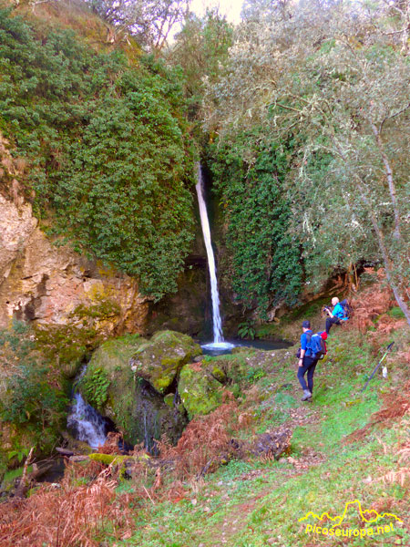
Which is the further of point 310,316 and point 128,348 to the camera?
point 310,316

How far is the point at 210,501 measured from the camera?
479cm

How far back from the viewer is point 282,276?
15.0m

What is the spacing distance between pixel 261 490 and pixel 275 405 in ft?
11.6

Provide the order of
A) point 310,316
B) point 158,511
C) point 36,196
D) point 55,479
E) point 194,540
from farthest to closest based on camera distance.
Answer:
1. point 310,316
2. point 36,196
3. point 55,479
4. point 158,511
5. point 194,540

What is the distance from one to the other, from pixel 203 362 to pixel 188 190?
7941 millimetres

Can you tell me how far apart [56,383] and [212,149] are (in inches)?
490

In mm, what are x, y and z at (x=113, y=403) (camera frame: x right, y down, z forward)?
(-2926, 4149, 10711)

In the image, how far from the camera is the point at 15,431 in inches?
402

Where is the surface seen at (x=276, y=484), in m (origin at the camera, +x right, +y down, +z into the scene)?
(1.02, 3.02, 4.80)

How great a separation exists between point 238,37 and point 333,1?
32.6ft

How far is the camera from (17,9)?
12.2 meters

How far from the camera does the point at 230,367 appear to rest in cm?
1056

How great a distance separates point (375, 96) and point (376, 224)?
260 centimetres

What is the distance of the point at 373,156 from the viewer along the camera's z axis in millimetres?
7465

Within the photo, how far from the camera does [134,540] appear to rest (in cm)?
421

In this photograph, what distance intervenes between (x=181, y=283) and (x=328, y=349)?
834cm

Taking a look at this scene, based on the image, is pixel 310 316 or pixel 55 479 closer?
pixel 55 479

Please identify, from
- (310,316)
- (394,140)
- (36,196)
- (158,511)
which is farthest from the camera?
(310,316)

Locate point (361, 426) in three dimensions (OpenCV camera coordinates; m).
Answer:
(2.78, 2.71, 5.96)

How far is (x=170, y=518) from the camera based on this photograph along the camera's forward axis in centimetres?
455

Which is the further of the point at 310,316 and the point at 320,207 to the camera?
the point at 310,316

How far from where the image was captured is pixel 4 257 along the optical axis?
37.1 feet
